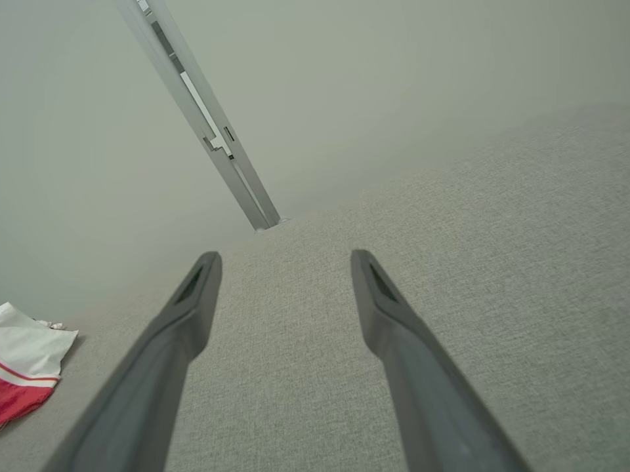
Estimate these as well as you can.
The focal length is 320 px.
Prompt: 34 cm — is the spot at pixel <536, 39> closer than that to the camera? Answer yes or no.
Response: No.

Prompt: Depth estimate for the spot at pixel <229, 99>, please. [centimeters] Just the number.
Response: 67.2

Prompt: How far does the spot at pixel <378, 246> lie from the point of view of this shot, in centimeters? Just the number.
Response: 34.3

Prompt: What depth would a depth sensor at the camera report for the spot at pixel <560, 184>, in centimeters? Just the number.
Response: 32.0

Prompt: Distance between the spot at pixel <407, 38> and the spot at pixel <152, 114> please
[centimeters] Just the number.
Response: 54.7

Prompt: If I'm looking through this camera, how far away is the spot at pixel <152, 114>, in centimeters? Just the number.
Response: 67.1

